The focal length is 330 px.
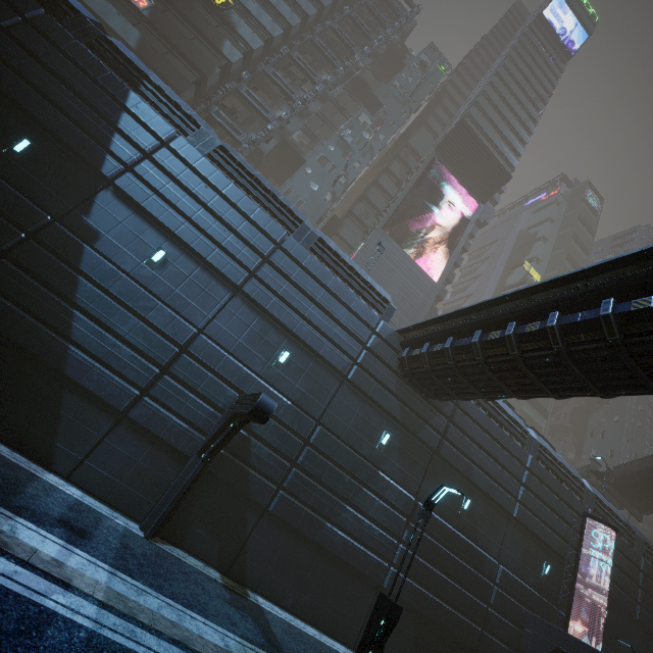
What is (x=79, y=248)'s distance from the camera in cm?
1112

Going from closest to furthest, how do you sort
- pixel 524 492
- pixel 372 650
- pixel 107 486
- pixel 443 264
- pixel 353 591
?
1. pixel 372 650
2. pixel 107 486
3. pixel 353 591
4. pixel 524 492
5. pixel 443 264

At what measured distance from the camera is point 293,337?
14.1 m

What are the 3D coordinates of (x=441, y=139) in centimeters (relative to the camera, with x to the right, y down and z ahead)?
(1399, -2281, 3978)

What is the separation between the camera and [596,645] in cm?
1709

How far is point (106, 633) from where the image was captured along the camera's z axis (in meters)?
5.27

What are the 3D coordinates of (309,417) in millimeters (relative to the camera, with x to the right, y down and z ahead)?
(-694, 3765, 13461)

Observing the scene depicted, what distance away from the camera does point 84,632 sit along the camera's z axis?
499 cm

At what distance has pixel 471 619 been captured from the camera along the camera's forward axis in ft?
48.5

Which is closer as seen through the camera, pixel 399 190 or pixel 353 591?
pixel 353 591

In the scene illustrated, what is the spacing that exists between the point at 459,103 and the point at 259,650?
2439 inches

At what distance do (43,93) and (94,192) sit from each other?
12.6ft

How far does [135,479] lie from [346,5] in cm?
4912

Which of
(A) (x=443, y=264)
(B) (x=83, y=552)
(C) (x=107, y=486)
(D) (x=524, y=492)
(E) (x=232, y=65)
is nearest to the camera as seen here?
(B) (x=83, y=552)

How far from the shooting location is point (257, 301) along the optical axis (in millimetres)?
13492

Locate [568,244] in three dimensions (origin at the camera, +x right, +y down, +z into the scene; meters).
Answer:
(43.81, -14.85, 59.03)

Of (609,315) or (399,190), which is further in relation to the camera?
(399,190)

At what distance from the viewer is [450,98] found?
4878cm

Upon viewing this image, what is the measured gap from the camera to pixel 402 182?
3966cm

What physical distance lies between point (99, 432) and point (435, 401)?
1408 cm

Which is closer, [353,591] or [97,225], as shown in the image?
[97,225]

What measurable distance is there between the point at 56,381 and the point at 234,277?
6.73 m

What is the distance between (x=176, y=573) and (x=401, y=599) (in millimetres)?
9693
